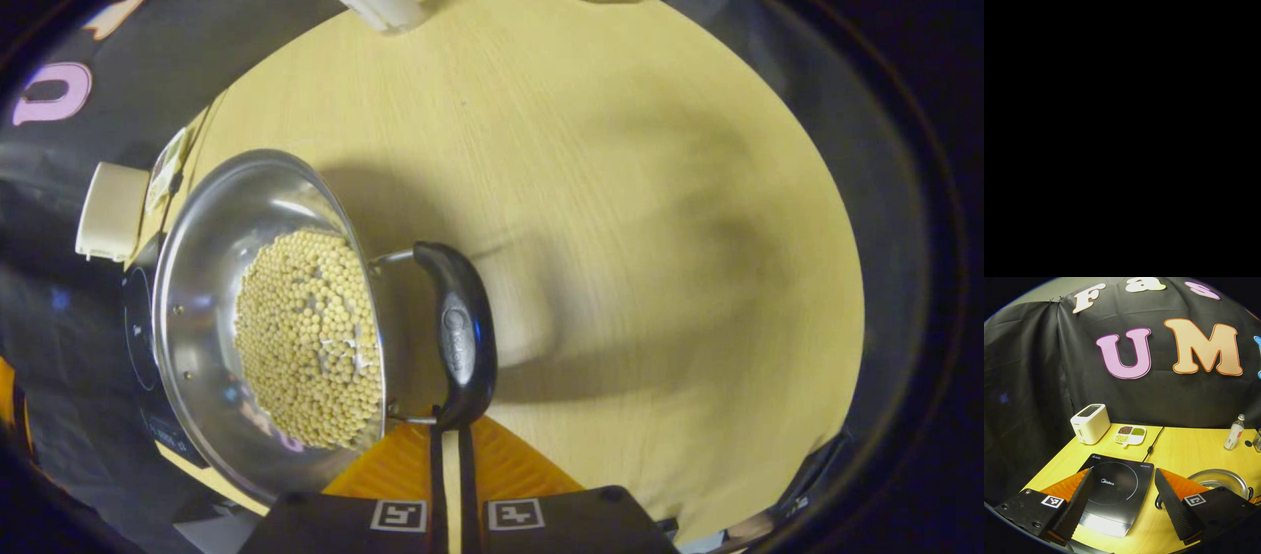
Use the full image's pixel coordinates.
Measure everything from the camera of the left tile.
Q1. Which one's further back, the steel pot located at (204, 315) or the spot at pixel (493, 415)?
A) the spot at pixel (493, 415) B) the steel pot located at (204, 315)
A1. B

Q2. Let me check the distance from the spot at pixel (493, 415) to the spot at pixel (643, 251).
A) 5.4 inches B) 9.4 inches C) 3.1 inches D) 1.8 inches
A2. A

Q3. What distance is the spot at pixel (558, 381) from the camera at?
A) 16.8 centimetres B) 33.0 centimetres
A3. A

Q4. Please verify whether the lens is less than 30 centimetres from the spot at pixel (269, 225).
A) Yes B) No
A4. A

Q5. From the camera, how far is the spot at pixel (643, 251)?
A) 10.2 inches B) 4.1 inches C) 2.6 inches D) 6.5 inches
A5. D

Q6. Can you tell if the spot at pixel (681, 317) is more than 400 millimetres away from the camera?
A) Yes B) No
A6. B

